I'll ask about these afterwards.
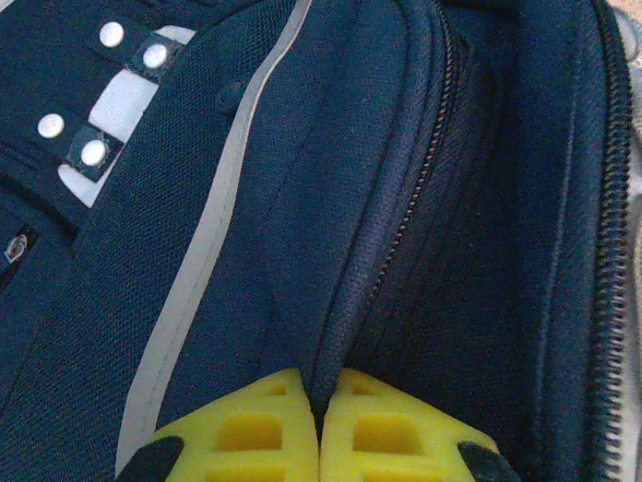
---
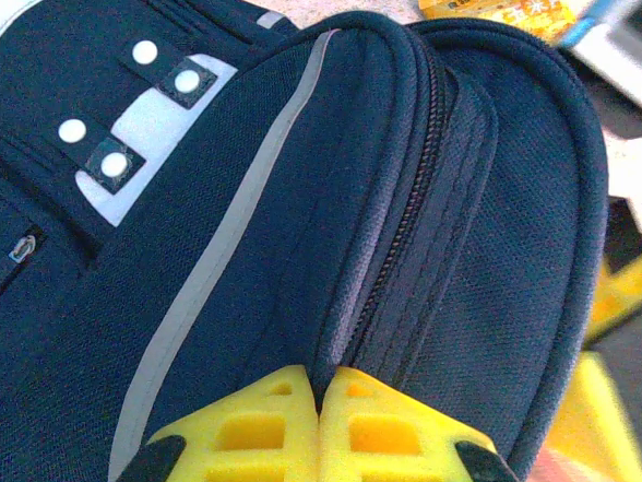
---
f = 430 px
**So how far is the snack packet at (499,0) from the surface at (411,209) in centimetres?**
About 38.7 centimetres.

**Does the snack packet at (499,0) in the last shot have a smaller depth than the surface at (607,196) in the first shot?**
No.

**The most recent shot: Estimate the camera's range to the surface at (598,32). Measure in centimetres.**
About 11.9 centimetres.

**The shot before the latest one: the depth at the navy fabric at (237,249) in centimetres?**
About 10.7 centimetres.

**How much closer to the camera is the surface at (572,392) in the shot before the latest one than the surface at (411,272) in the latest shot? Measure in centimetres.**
2.5 centimetres.

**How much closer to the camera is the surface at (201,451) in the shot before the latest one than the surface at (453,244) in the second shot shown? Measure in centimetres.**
3.9 centimetres.

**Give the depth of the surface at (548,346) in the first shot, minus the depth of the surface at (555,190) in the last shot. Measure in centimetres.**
-2.8 centimetres.

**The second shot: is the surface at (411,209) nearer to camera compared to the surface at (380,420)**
No.

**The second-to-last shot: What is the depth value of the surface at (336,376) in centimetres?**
About 7.9 centimetres.

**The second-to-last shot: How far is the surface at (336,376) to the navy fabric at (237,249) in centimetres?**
About 4.3 centimetres.

